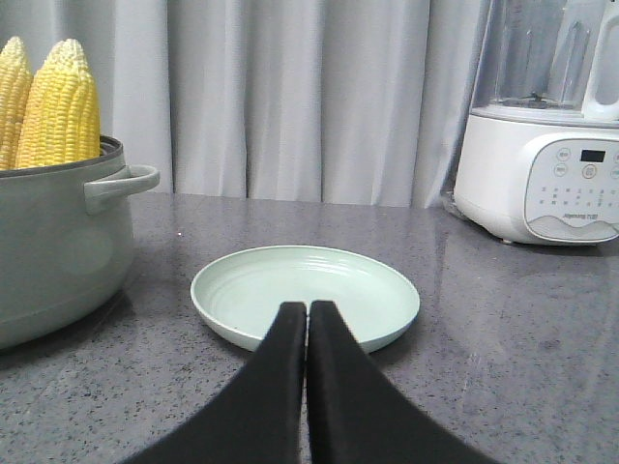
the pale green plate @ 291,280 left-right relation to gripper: left
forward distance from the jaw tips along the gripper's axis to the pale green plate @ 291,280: 31.9 centimeters
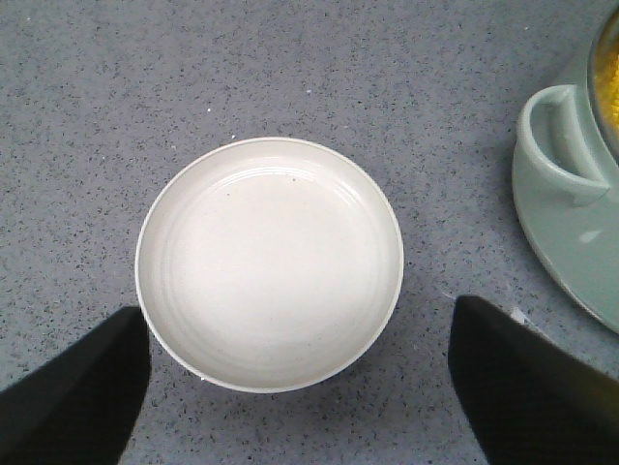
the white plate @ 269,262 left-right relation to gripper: left
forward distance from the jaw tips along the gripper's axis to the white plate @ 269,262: 22.8 centimeters
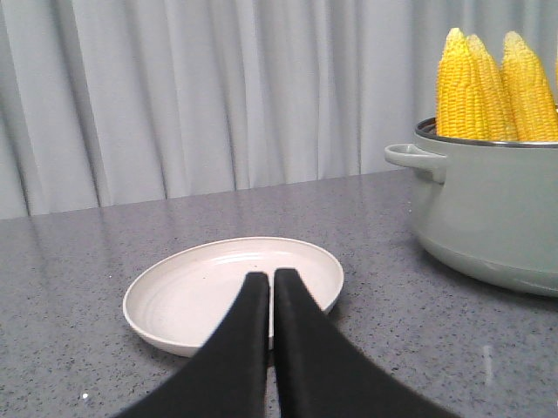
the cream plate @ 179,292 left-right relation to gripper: left
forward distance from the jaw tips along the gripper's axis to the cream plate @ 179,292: 25.6 centimeters
